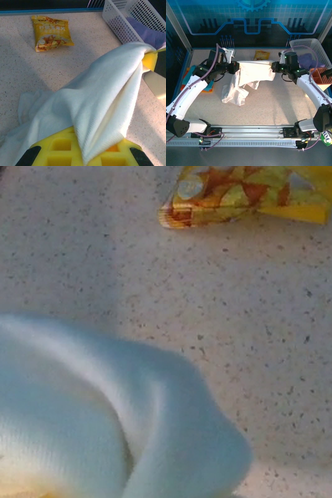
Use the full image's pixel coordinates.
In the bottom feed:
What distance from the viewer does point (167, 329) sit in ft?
1.184

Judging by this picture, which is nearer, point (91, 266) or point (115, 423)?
point (115, 423)

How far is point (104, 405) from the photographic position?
0.282 feet

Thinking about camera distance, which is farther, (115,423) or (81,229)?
(81,229)

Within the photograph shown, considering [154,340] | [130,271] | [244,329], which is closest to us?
[244,329]

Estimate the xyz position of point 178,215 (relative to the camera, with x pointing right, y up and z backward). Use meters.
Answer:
(0.009, 0.090, -0.375)

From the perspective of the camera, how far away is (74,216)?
1.449 ft

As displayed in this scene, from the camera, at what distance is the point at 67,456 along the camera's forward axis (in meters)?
0.079

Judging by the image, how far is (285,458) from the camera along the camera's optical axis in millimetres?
298

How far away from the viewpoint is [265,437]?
0.307 metres

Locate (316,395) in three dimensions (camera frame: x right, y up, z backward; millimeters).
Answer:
(90, -38, -305)

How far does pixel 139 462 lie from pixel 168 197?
1.086 feet

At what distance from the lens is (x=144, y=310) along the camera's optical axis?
0.374 meters

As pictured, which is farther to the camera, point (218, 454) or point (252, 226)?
point (252, 226)

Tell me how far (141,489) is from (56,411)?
0.86 inches

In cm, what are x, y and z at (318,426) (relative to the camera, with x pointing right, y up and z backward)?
(9.0, -5.6, -29.8)

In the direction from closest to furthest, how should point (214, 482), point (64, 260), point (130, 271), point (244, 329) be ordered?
point (214, 482) < point (244, 329) < point (130, 271) < point (64, 260)

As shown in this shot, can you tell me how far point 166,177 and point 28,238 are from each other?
14.3 centimetres

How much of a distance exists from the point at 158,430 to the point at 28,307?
0.366 meters

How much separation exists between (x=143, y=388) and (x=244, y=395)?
24.5cm

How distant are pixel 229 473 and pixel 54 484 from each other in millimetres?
29

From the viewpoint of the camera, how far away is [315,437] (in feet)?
0.973

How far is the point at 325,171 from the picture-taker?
1.085 feet
